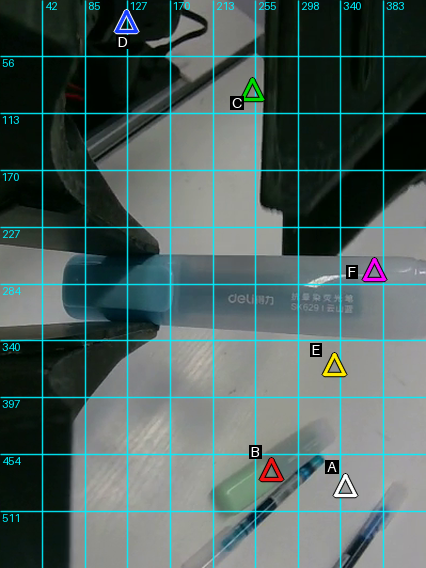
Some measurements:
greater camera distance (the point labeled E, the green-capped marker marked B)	the point labeled E
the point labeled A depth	34.8 cm
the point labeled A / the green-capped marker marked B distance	7.7 cm
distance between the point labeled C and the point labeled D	24.7 cm
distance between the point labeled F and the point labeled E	30.7 cm
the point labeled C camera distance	56.5 cm
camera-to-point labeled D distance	35.5 cm
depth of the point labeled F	11.7 cm
